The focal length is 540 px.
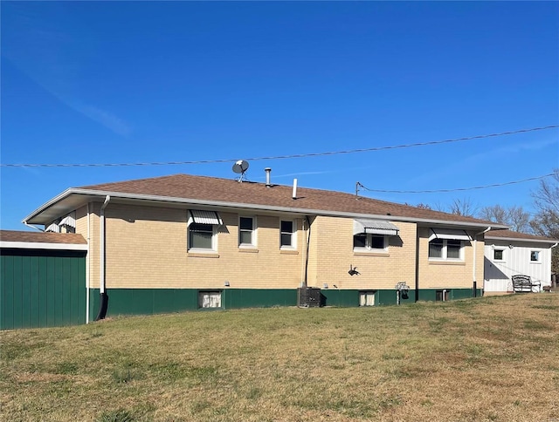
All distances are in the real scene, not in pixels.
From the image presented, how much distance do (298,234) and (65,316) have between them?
742 cm

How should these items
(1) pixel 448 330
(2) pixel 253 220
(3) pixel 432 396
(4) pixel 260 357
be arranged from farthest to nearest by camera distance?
1. (2) pixel 253 220
2. (1) pixel 448 330
3. (4) pixel 260 357
4. (3) pixel 432 396

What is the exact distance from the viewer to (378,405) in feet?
19.2

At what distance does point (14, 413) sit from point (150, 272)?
30.0 ft

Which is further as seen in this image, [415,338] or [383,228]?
[383,228]

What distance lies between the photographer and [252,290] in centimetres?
1650

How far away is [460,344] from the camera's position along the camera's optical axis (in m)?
8.90

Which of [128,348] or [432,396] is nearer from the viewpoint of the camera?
[432,396]

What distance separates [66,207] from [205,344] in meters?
8.92

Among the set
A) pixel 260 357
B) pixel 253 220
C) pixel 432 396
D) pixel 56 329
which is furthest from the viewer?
pixel 253 220

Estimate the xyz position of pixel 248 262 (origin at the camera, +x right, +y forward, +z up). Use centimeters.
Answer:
(-95, 1644, -157)

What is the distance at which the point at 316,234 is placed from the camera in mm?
17078

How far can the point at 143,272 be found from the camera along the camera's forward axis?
48.4 ft

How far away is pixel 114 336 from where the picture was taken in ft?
35.0

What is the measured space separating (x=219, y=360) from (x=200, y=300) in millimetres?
7700

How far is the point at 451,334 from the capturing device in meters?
9.88

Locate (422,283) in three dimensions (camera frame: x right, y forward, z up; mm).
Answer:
(5223, 19594, -2668)

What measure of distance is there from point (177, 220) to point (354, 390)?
989cm

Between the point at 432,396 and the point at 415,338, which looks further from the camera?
the point at 415,338

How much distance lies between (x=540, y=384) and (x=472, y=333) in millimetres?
3462

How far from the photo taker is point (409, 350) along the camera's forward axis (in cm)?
862

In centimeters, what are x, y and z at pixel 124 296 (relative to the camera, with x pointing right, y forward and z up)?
(-416, 1438, -231)

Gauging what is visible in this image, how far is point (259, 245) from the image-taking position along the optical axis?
54.7ft
